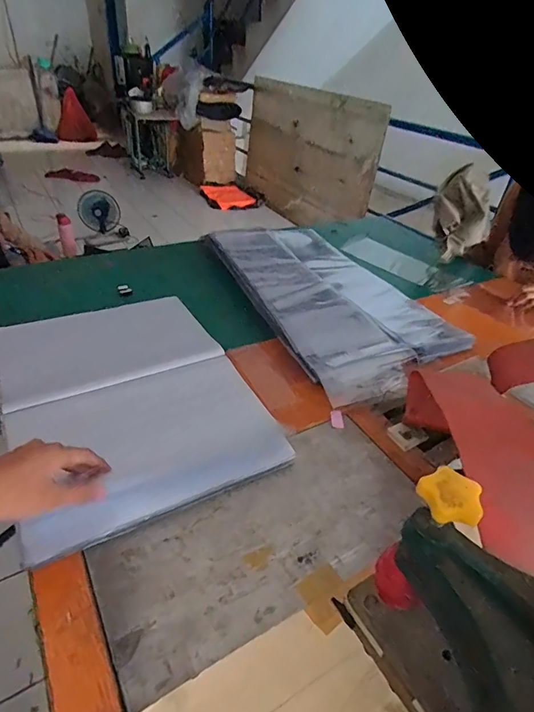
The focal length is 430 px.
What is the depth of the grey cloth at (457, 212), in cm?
110.5
